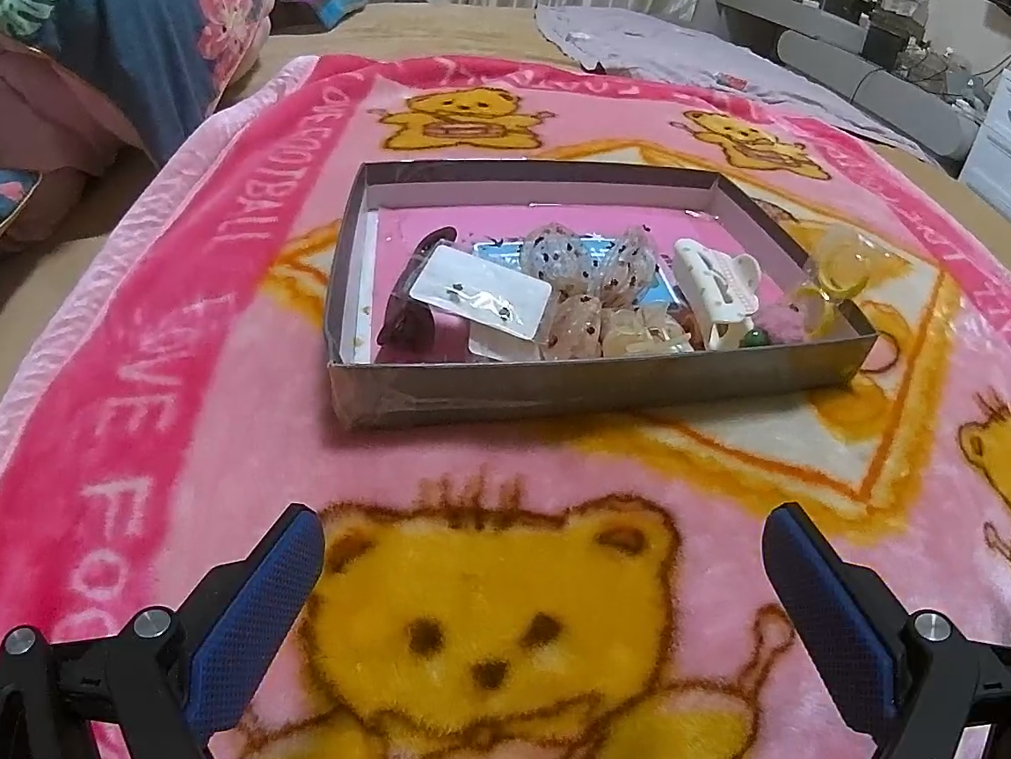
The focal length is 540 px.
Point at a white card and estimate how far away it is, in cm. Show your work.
Pixel: (464, 285)
Opposite edges: (422, 269), (543, 314)
Apparent size = sqrt((543 - 422)**2 + (314 - 269)**2) = 129 px
Real size ~ 6.5 cm
Depth = focal length * real size / apparent size = 540 * 6.5 / 129 = 27.2 cm
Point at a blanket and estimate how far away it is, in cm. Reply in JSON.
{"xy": [542, 705], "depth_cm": 15.6}
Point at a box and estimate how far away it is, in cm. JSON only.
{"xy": [372, 392], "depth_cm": 22.3}
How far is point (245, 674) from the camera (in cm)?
7.0
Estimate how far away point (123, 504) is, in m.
0.184
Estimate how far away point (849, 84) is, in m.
1.732
